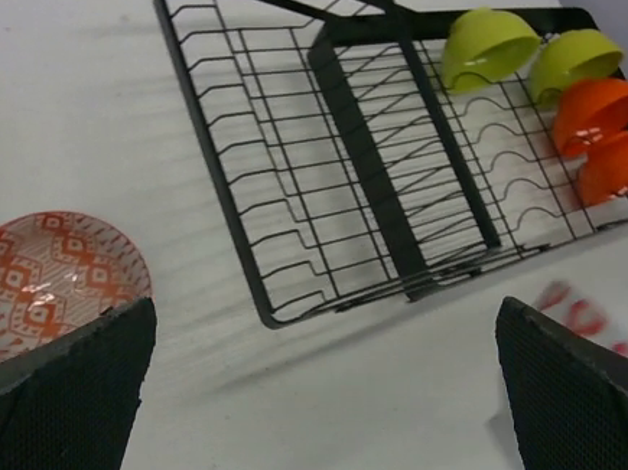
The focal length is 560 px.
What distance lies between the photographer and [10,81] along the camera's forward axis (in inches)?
18.71

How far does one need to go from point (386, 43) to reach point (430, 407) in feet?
1.316

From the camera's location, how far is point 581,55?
2.022 feet

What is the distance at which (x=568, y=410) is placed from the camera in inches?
3.85

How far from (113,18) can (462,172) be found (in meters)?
0.349

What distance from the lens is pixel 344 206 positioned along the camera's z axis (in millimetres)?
551

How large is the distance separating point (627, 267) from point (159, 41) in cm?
59.8

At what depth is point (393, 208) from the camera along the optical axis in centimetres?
50.8

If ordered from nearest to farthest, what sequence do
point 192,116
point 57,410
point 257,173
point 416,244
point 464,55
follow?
point 57,410, point 192,116, point 416,244, point 257,173, point 464,55

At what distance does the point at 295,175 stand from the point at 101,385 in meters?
0.432

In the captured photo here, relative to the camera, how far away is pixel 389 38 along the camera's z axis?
61.9cm

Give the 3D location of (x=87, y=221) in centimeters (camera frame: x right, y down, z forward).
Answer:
(-15.9, -1.0, 40.7)

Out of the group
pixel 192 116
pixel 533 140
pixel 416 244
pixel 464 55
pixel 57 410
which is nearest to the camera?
pixel 57 410

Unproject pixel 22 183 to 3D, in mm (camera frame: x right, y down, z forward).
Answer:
(-226, -40, 450)

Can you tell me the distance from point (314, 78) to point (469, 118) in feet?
0.647

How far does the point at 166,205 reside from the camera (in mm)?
487

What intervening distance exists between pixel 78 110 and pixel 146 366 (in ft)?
1.309

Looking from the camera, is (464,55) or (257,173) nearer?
(257,173)

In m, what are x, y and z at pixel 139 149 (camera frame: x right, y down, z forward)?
(-0.150, -0.074, 0.496)

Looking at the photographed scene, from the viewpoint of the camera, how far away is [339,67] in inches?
20.69

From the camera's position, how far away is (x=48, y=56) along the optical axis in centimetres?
49.4

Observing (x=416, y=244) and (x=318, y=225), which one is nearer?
(x=416, y=244)

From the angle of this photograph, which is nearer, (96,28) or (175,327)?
(175,327)
